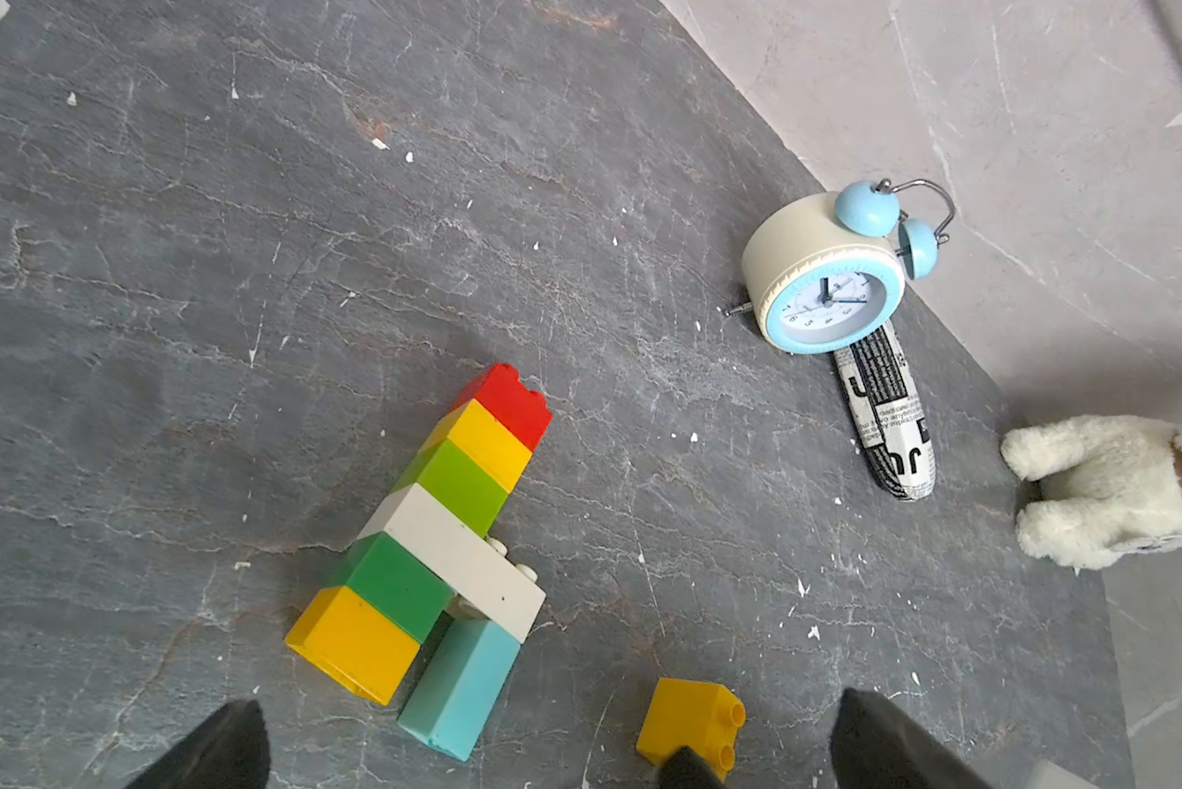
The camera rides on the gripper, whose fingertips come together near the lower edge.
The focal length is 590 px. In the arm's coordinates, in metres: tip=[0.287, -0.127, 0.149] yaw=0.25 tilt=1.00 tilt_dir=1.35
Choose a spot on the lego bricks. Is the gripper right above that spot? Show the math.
Lego bricks: pixel (448, 553)
Where the gripper would land: (318, 698)
Gap right in the picture: about 0.029 m
Gap up in the picture: about 0.043 m
Picture right, in the arm's axes = (cos(yaw), sin(yaw)) = (cos(0.25), sin(0.25)) = (0.969, 0.247)
Picture up, in the arm's axes = (-sin(yaw), cos(yaw)) = (-0.247, 0.969)
Move = gap right * picture right + gap up * picture up = 0.029 * (0.969, 0.247) + 0.043 * (-0.247, 0.969) = (0.017, 0.049) m
New position = tip + move = (0.287, -0.127) + (0.017, 0.049) = (0.304, -0.078) m
Length of the move = sqrt(0.017^2 + 0.049^2) = 0.052 m
Lined up (within 0.02 m)? 0.052 >= 0.02, so no
